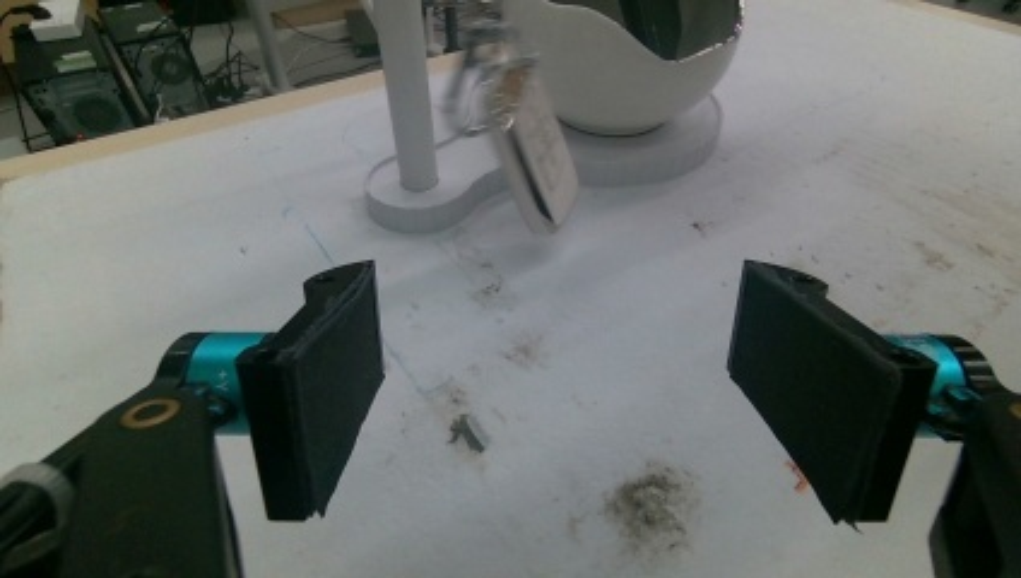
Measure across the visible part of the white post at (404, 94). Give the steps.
True size ≈ 1.8 cm
Edge pixels: (389, 96), (428, 91)
Apparent size = √((428 - 389)² + (96 - 91)²) = 39 px
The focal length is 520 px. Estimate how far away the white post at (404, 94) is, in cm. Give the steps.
Distance from the camera = focal length × true size / apparent size = 520 × 1.8 / 39 = 24.0 cm
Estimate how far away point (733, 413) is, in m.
0.196
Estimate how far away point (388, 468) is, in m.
0.178
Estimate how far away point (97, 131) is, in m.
1.145
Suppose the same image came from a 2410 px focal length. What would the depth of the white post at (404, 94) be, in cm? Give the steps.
Distance from the camera = focal length × true size / apparent size = 2410 × 1.8 / 39 = 111.2 cm
